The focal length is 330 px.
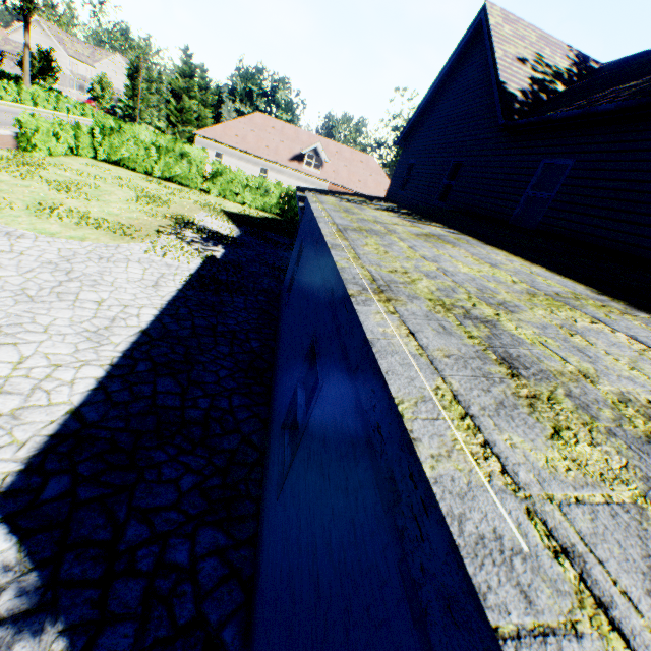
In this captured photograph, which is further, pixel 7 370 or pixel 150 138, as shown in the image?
pixel 150 138

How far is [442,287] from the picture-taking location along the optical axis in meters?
2.56

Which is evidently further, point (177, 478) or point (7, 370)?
point (7, 370)

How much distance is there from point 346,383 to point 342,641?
4.20ft

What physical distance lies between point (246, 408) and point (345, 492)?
14.4 ft

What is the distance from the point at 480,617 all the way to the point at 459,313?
1607 millimetres

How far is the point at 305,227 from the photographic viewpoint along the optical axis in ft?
26.6

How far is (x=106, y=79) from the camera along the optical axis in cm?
4959

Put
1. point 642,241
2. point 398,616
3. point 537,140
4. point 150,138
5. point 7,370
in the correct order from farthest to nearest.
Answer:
point 150,138 → point 537,140 → point 642,241 → point 7,370 → point 398,616

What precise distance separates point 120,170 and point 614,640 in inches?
1093

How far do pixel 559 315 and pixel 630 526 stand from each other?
179cm

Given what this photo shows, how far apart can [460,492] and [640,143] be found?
8.00 m

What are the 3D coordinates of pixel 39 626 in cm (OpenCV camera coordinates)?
(-245, 257, 279)

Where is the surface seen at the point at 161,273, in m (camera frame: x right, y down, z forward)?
(-4.92, -1.57, 9.74)

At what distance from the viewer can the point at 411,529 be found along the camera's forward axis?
1.08m

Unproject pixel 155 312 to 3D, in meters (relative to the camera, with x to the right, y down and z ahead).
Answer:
(-4.04, -0.30, 7.71)

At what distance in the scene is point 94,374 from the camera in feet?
17.8

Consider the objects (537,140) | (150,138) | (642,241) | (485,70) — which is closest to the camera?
(642,241)

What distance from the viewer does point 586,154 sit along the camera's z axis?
6.75 meters

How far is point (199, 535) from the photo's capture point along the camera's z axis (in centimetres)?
381

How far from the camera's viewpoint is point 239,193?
25.2 m

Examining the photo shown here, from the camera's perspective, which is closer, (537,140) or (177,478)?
(177,478)

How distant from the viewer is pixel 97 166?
20.5m
